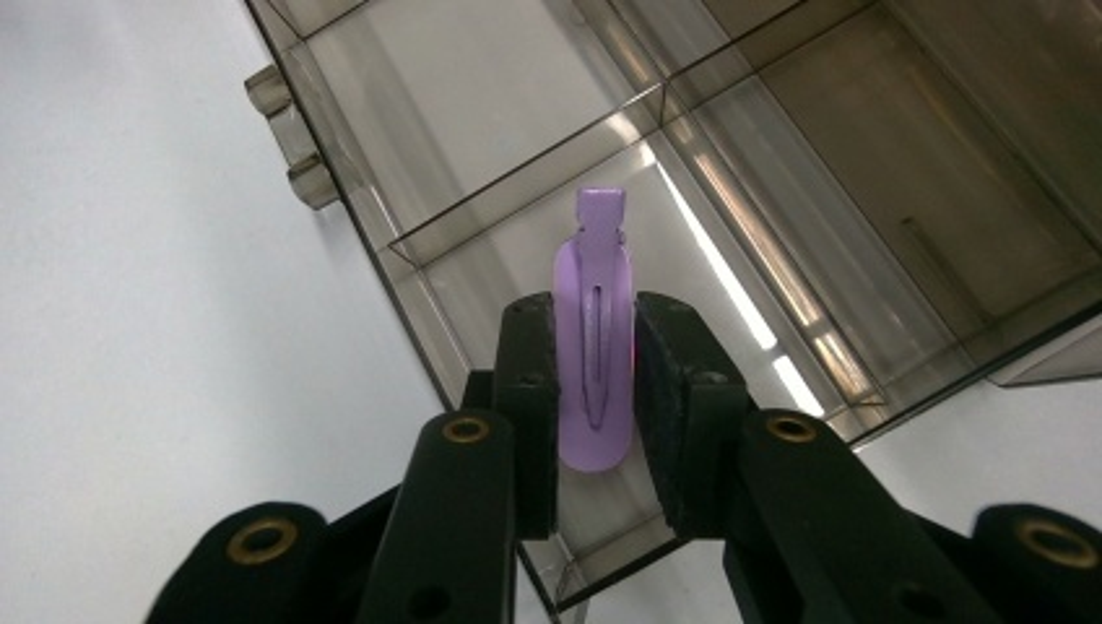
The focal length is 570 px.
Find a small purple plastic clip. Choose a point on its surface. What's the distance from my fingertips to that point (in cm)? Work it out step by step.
Where the fingertips would meet: at (594, 344), depth: about 11.2 cm
Small purple plastic clip: at (593, 308), depth: about 9.5 cm
Forward = object depth - fingertip depth = 9.5 - 11.2 = -1.7 cm
Right of the fingertips: about -0.2 cm
Down from the fingertips: about -0.7 cm
Distance = sqrt(forward^2 + right^2 + down^2) = sqrt((-1.7)^2 + (-0.2)^2 + (-0.7)^2) = 1.8 cm
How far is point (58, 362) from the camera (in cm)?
13.7
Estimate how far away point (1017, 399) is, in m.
0.112
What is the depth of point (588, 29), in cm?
13.7
